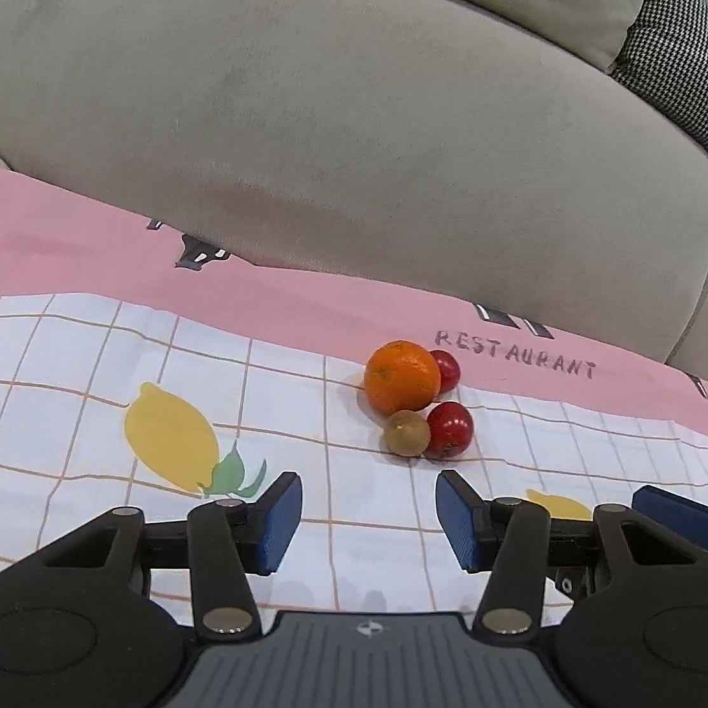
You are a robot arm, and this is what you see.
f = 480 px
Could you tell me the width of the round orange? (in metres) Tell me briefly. roughly 0.045 m
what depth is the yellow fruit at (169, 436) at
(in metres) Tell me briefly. About 0.221 m.
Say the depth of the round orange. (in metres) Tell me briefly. Close to 0.271 m.
